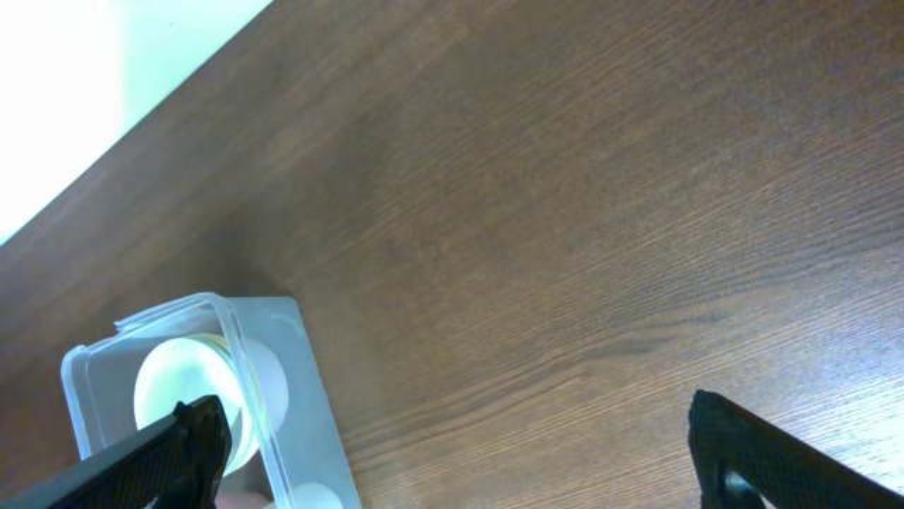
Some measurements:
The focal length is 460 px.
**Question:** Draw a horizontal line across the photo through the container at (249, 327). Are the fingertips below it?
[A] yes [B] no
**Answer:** [A]

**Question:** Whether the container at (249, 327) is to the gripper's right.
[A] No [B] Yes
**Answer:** [A]

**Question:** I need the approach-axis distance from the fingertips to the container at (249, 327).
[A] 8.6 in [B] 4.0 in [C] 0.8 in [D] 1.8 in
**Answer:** [A]

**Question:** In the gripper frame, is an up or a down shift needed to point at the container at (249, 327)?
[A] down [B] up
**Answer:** [A]

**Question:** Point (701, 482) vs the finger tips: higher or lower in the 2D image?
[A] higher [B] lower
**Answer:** [B]

